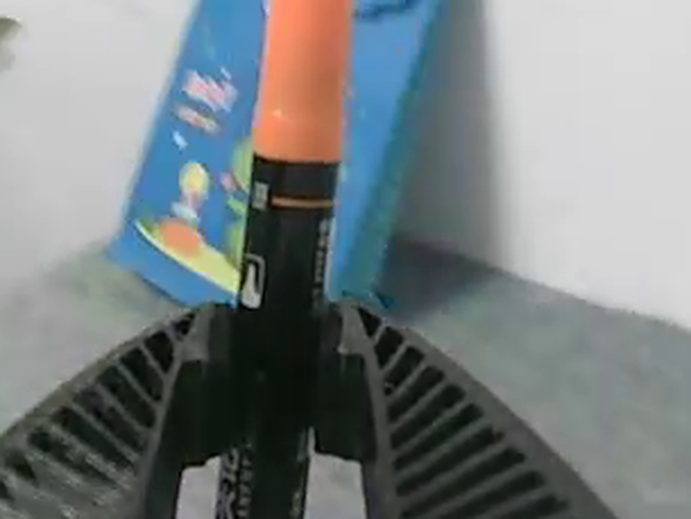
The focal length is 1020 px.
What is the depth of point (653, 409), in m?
0.485
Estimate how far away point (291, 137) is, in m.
0.125
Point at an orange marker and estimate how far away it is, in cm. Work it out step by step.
Position in the image: (300, 62)
Opposite edges: (238, 291), (324, 300)
Apparent size = sqrt((324 - 238)^2 + (300 - 291)^2) = 86 px
True size: about 1.1 cm
Depth = focal length * true size / apparent size = 1020 * 1.1 / 86 = 13.0 cm
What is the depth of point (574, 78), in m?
0.532
